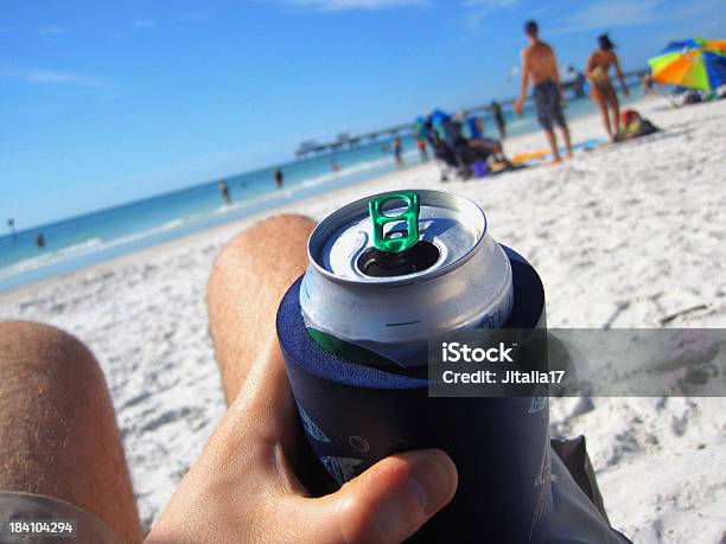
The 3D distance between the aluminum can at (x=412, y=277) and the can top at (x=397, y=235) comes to 2.5 cm.
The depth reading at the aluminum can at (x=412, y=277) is 19.5 cm.
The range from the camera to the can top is 21.6 cm.
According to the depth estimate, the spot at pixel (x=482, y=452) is 20.4 cm from the camera.
